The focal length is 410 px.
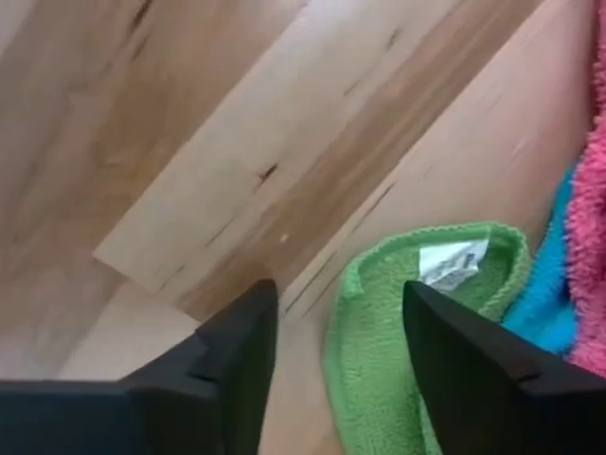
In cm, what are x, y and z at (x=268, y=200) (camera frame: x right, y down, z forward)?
(-1.0, -0.8, 11.8)

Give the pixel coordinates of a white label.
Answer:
[455,260]

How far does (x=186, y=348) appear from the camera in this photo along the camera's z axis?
0.068 metres

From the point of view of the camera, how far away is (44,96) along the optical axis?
9.3cm

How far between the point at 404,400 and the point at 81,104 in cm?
12.5

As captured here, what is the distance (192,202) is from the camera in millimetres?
113

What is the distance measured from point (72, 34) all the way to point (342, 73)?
0.066m

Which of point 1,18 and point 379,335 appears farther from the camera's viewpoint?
point 379,335

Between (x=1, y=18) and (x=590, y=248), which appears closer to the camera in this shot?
(x=1, y=18)

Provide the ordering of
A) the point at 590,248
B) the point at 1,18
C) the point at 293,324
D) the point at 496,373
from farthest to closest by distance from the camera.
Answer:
the point at 293,324 → the point at 590,248 → the point at 1,18 → the point at 496,373

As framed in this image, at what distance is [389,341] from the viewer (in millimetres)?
128

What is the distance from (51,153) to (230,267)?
55 mm

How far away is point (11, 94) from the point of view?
91mm

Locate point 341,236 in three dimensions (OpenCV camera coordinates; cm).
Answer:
(1.2, 0.3, 12.9)

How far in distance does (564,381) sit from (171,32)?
10.4cm

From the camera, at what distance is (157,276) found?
0.393ft

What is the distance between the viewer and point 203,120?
0.106 m

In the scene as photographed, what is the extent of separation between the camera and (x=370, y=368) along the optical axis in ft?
0.424
